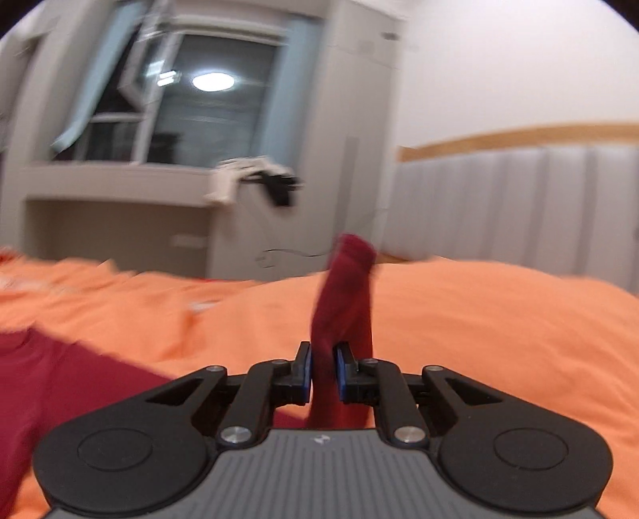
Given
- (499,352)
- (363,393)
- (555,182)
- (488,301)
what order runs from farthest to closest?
(555,182), (488,301), (499,352), (363,393)

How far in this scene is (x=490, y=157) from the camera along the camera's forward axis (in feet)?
2.553

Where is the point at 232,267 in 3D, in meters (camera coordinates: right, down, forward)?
(-0.492, -0.060, 1.533)

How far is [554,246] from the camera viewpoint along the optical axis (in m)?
0.577

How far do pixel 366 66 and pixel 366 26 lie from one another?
0.375m

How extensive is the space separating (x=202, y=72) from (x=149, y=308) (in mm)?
2450

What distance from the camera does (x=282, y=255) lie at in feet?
5.321

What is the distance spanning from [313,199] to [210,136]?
1.174 metres

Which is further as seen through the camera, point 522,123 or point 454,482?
point 522,123

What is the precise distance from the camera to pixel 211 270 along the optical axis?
1.504 metres

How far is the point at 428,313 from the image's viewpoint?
234mm

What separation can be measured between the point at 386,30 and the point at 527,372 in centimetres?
233.9

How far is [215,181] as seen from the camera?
1384 millimetres

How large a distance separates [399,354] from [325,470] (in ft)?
0.576

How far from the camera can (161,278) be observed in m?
0.898

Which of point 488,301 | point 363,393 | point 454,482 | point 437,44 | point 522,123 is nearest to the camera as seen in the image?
point 454,482

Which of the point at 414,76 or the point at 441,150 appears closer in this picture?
the point at 441,150

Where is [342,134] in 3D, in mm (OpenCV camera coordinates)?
(107, -865, 1621)

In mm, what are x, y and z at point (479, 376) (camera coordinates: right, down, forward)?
(109, 68, 179)

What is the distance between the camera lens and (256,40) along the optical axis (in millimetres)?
1930

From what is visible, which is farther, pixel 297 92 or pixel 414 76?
pixel 297 92

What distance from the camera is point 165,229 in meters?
1.836

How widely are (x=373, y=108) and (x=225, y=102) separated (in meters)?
1.247
